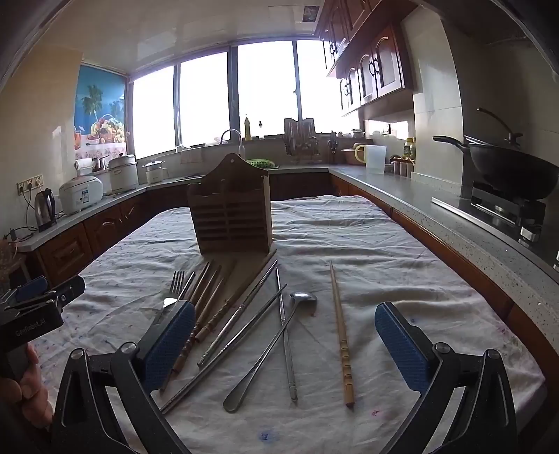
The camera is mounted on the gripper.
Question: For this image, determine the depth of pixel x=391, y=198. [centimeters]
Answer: 55.2

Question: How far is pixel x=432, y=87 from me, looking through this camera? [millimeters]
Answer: 557

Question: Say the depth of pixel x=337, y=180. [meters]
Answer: 1.222

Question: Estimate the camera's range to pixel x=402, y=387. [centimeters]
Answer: 13.2

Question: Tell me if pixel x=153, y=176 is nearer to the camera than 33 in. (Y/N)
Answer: N

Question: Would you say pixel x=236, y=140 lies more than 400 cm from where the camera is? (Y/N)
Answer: N

